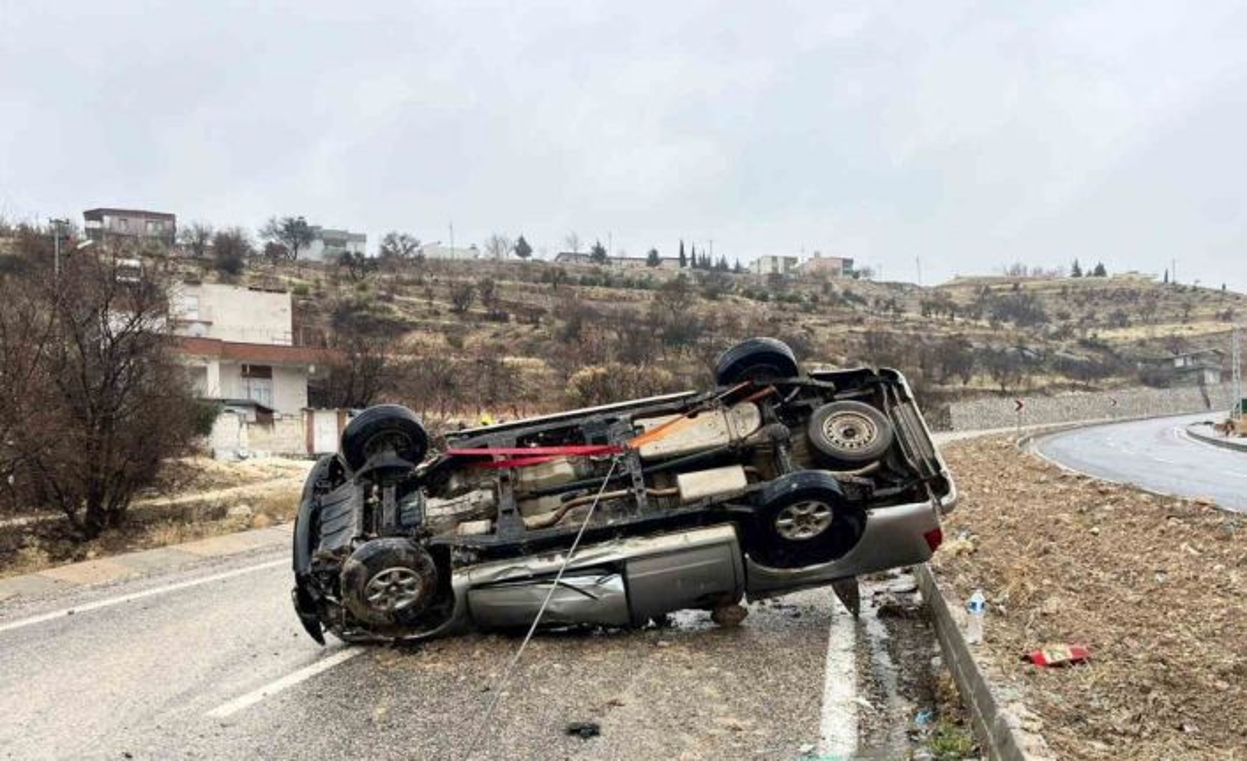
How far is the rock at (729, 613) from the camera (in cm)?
637.1
